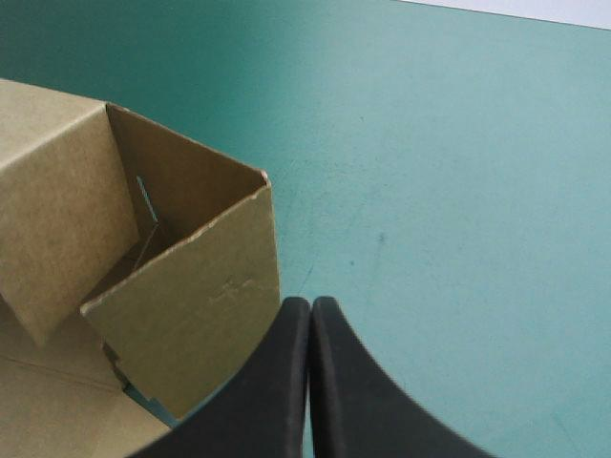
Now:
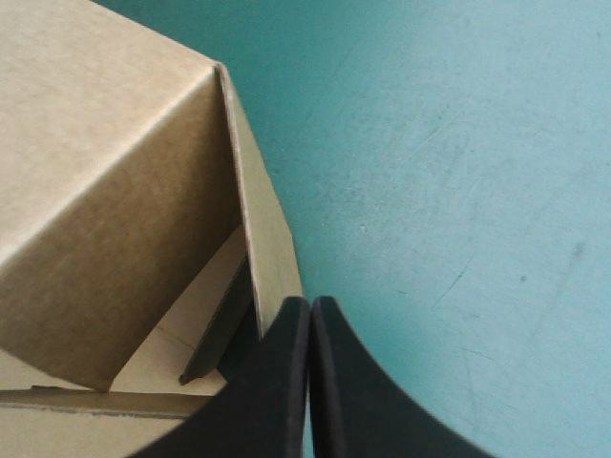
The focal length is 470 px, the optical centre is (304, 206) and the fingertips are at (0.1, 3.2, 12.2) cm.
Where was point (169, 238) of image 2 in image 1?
[84, 218]
